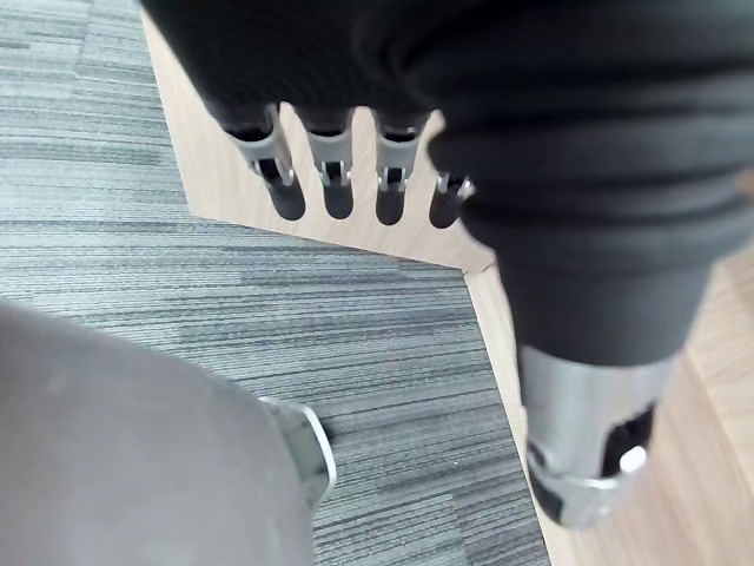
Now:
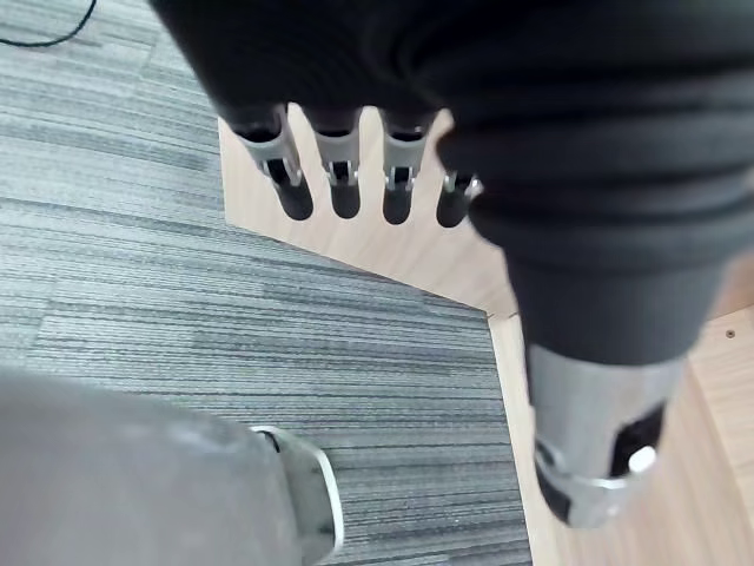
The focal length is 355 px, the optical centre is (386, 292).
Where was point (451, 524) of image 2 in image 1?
[451, 466]
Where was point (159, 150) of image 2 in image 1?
[109, 149]
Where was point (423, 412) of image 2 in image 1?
[413, 371]
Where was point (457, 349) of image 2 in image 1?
[438, 308]
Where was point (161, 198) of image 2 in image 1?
[121, 199]
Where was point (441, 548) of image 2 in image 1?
[444, 489]
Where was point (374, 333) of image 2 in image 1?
[356, 304]
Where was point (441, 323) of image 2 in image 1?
[419, 286]
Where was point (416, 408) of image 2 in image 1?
[406, 369]
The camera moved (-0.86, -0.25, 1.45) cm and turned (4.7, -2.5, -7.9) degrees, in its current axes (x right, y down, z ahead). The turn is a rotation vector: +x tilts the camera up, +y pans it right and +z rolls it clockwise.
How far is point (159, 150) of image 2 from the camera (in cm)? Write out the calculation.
Match in image 1: (109, 149)
Lens distortion: small
Without the rotation = (109, 149) rotated by (-4.7, 2.5, 7.9) degrees = (160, 153)
Parallax in y = 153 - 150 = 3 px, too small to triangulate
Depth ≈ 52.0 cm
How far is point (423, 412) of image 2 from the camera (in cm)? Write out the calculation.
Match in image 1: (413, 371)
Lens distortion: small
Without the rotation = (413, 371) rotated by (-4.7, 2.5, 7.9) degrees = (416, 407)
Parallax in x = 416 - 423 = -7 px, too small to triangulate
Depth ≈ 47.8 cm
